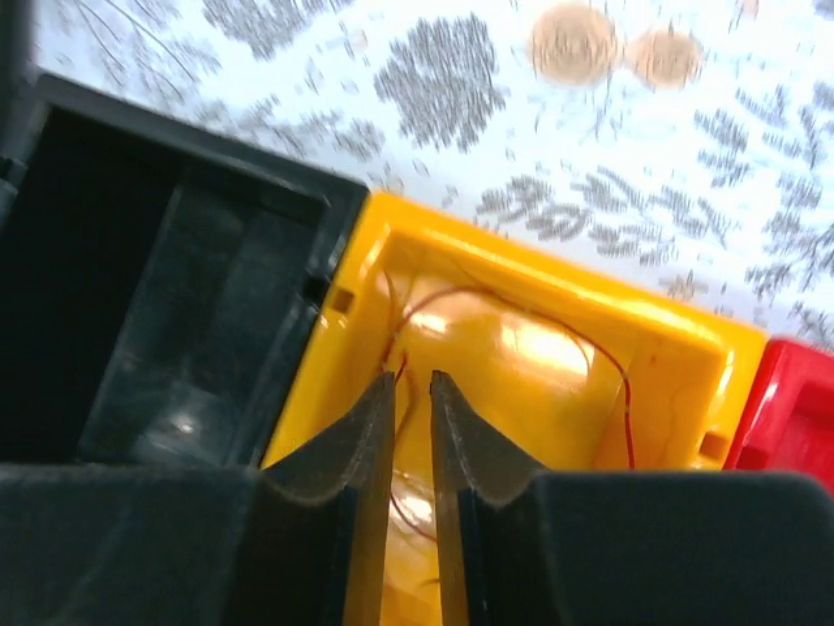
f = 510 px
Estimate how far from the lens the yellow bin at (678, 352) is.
15.1 centimetres
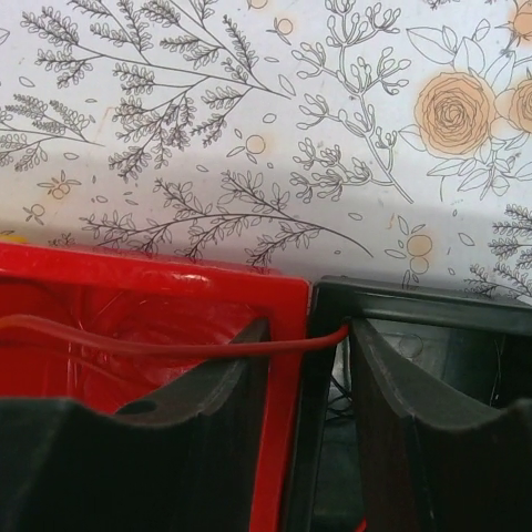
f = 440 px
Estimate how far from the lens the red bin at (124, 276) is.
14.1 centimetres
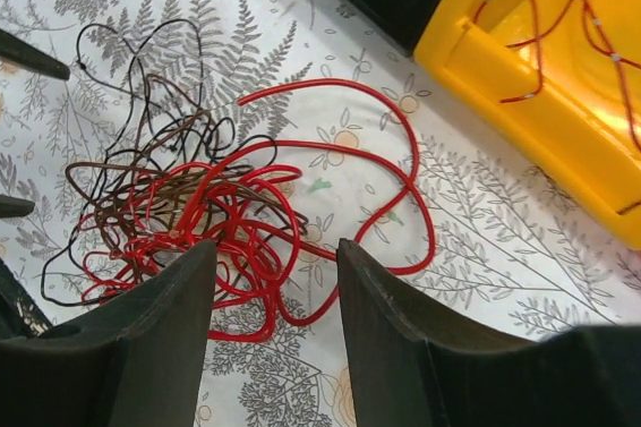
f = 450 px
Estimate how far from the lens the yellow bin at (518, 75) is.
17.0 centimetres
